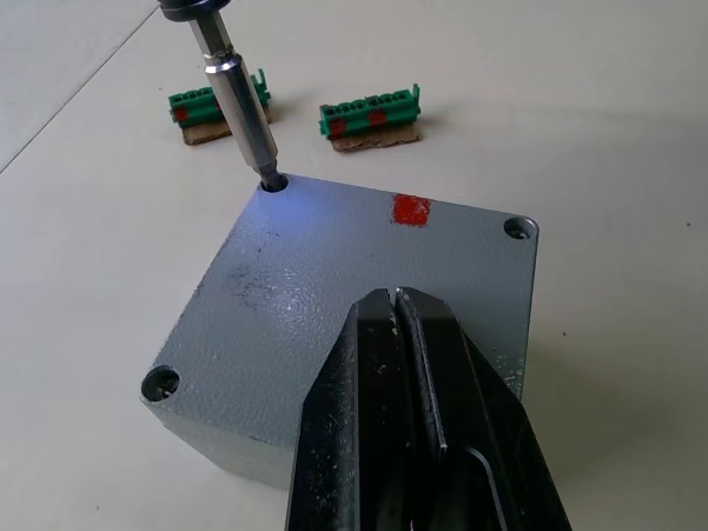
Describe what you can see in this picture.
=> A screwdriver bit reaches into a corner hole of a grey box on a pale surface, with black gripper jaws in front and two green connectors behind.
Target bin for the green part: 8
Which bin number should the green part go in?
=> Bin 8.
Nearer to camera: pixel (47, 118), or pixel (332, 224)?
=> Pixel (332, 224)
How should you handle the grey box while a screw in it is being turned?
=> Hold it steady so it doesn't rotate.
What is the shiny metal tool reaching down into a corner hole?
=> It is a screwdriver bit in a metal bit holder.
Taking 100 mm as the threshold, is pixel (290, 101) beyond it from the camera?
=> Yes
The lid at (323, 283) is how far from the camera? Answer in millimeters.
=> About 109 mm
